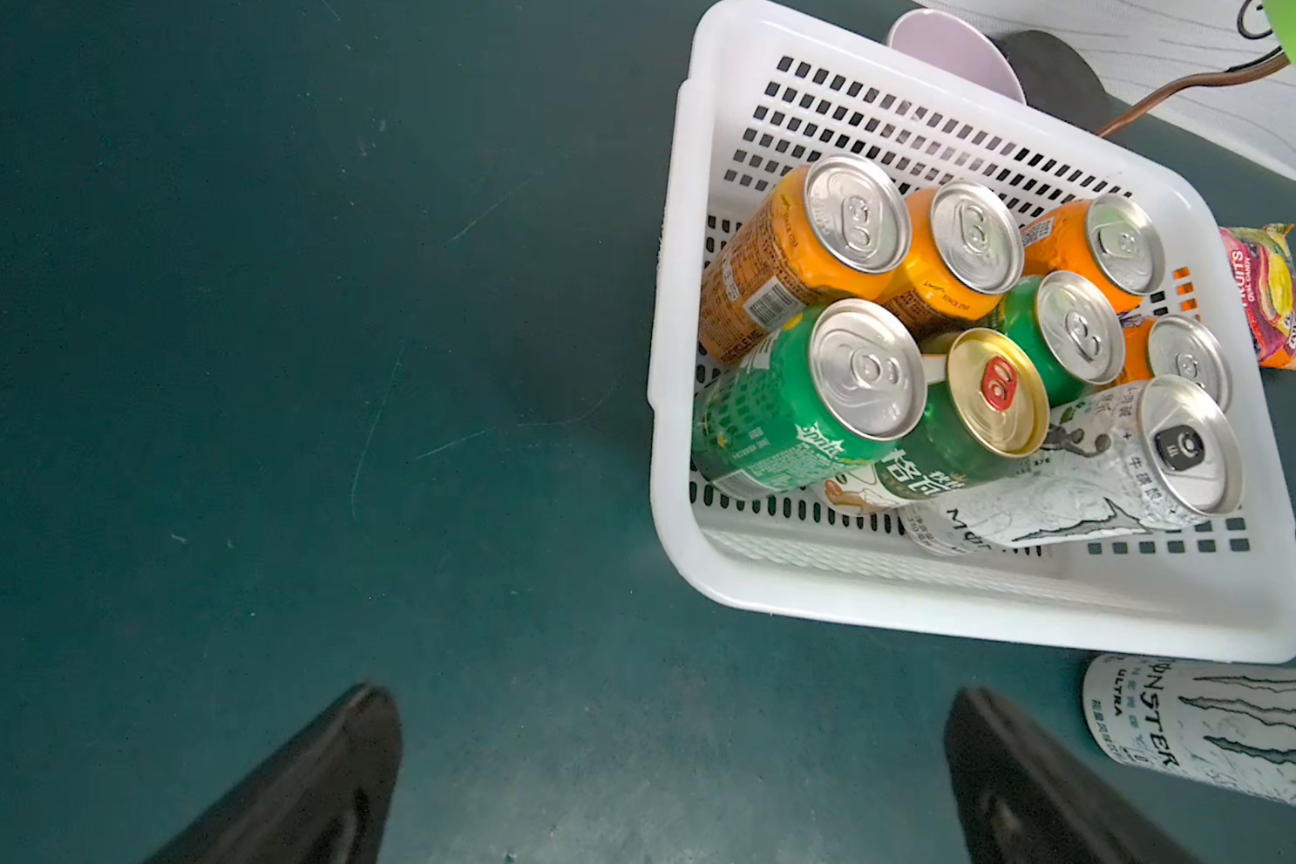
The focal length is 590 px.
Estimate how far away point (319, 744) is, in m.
0.081
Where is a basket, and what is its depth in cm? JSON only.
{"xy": [797, 91], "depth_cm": 31.3}
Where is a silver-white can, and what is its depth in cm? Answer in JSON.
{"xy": [1279, 735], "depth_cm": 26.8}
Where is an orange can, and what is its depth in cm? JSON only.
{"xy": [1093, 237], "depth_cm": 29.7}
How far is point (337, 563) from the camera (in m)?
0.254
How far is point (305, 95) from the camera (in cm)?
30.7
